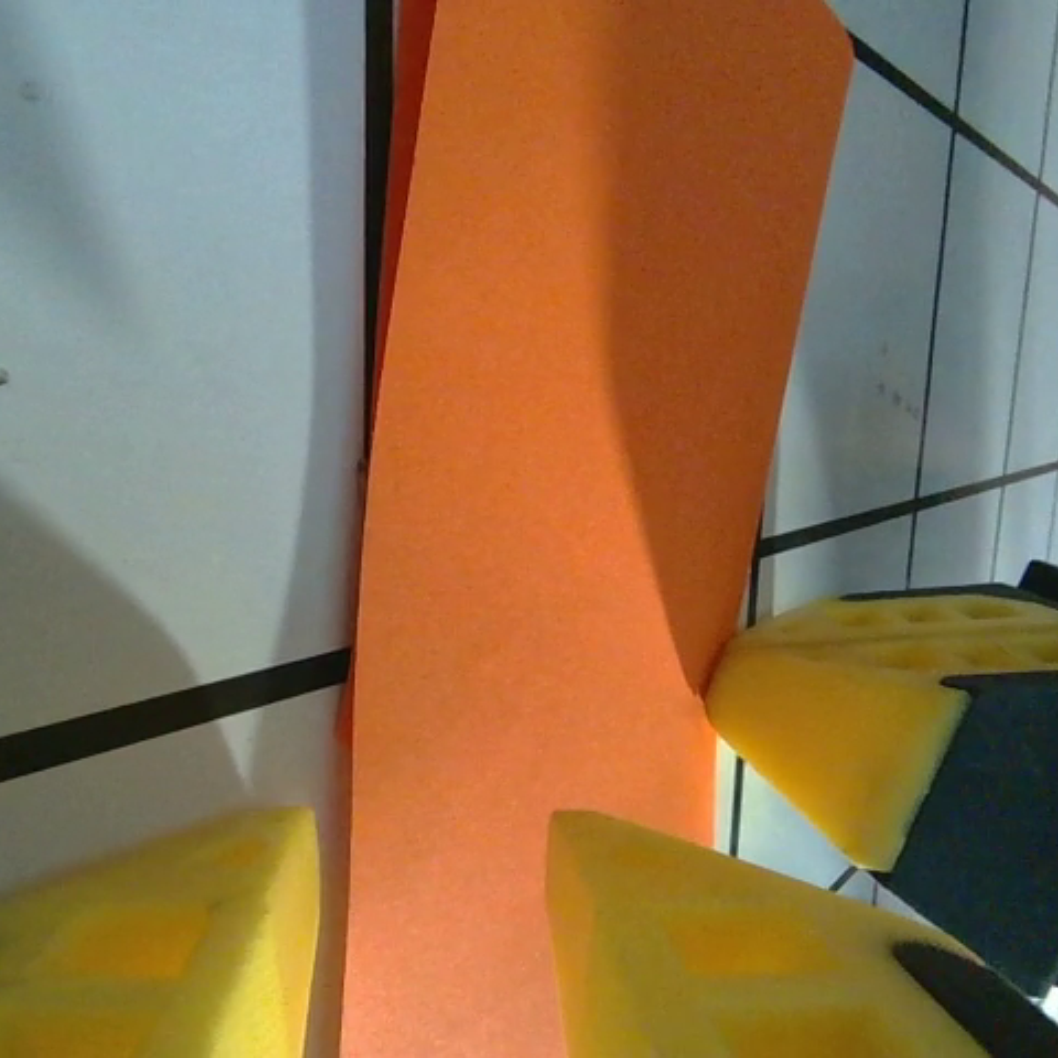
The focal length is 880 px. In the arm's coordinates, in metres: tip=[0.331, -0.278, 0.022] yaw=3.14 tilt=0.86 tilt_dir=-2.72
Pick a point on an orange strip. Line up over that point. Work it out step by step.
Orange strip: at (576, 549)
Where the gripper would land: (356, 816)
Offset right in the picture ≈ 0.040 m
Offset up in the picture ≈ 0.026 m
Picture right, in the arm's axes = (cos(yaw), sin(yaw)) = (cos(3.14), sin(3.14)) = (-1.000, 0.002)
Picture up, in the arm's axes = (-sin(yaw), cos(yaw)) = (-0.002, -1.000)
Move = offset right × picture right + offset up × picture up = 0.040 × (-1.000, 0.002) + 0.026 × (-0.002, -1.000) = (-0.040, -0.026) m
Goal = tip + move = (0.331, -0.278) + (-0.040, -0.026) = (0.291, -0.304) m
Length of the move = √((-0.040)² + (-0.026)²) = 0.048 m
Already lined up (within 0.02 m)? 0.048 ≥ 0.02, so no
